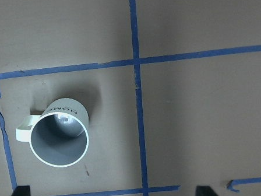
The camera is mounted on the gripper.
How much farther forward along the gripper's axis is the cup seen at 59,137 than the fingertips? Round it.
30 centimetres

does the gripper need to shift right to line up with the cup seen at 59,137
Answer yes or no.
no

